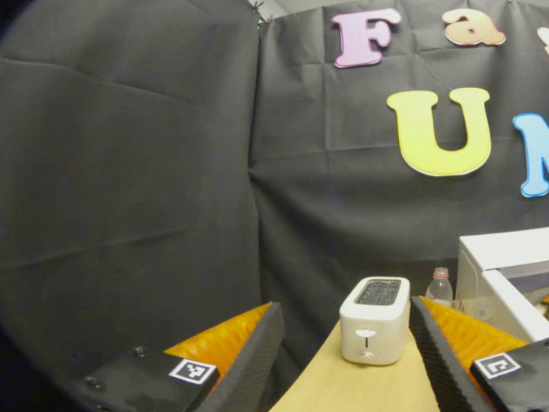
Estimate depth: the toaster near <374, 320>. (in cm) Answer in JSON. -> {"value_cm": 44.1}
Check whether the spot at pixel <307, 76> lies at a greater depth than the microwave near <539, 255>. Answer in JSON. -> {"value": true}
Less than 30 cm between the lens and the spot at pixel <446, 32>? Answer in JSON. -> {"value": false}
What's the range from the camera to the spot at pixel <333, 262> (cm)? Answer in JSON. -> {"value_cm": 83.6}
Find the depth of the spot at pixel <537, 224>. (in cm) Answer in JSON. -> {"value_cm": 52.7}
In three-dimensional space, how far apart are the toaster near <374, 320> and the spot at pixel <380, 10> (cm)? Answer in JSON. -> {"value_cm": 129.2}
